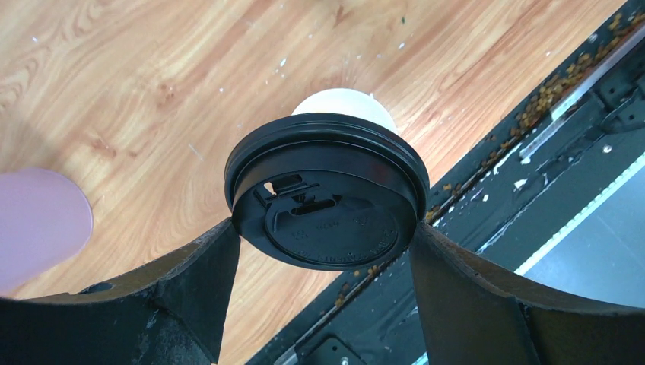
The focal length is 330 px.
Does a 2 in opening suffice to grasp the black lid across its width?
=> No.
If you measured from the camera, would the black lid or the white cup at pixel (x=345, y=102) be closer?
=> The black lid.
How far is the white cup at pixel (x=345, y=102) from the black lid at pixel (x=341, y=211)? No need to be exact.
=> Approximately 5 in.
